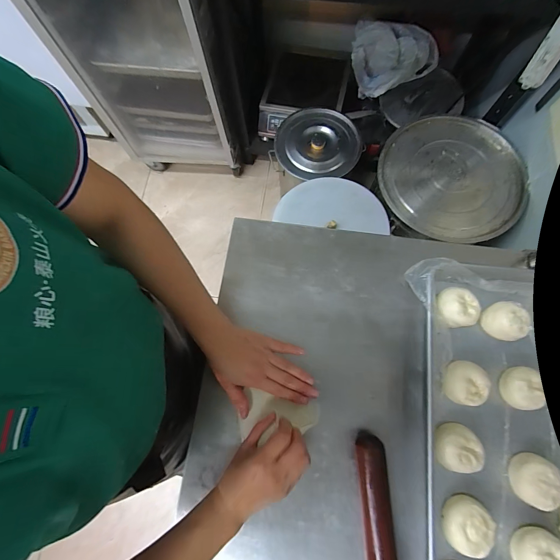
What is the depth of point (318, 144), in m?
1.100
